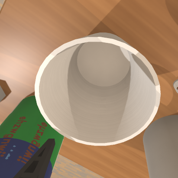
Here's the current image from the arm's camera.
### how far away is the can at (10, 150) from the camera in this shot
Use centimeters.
16 cm.

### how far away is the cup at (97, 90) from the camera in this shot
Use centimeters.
21 cm.

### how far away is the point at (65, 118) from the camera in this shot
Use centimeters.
16 cm.

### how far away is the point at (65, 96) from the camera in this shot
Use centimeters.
18 cm.

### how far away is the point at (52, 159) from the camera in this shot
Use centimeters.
18 cm.

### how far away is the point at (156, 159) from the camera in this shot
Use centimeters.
19 cm.

